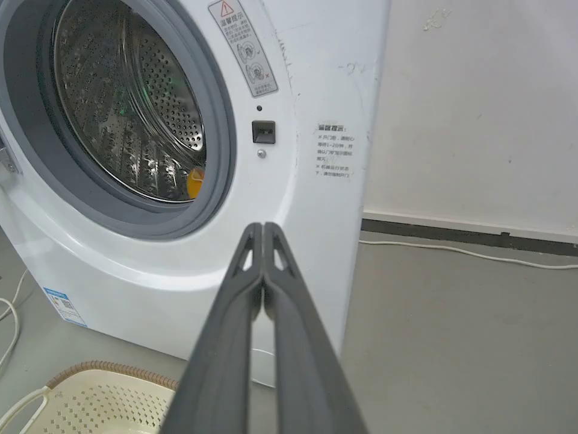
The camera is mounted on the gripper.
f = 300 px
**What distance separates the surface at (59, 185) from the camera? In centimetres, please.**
39.6 cm

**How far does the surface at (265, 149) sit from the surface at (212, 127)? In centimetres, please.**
5.7 cm

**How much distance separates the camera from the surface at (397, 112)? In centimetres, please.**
72.6 cm

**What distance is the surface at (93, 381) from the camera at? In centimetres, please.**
42.4 cm

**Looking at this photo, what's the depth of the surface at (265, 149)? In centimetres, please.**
28.8 cm

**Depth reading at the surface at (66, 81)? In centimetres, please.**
40.5 cm

